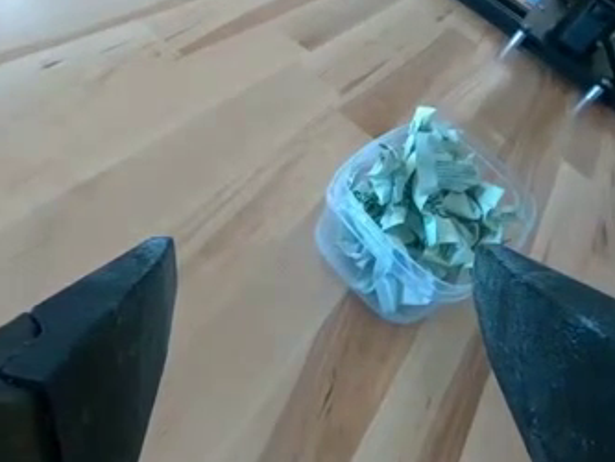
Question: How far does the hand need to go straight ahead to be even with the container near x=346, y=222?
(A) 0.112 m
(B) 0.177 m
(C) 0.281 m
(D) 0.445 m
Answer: B

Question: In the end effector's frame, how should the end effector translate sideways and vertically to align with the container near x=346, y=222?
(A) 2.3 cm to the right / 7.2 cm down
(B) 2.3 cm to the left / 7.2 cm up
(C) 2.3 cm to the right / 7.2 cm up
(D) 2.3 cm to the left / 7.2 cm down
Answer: A

